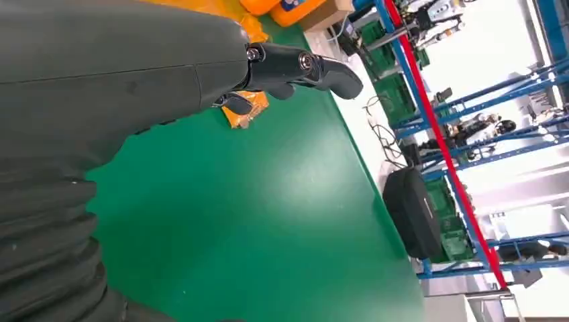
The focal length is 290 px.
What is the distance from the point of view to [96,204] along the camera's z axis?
0.25 metres
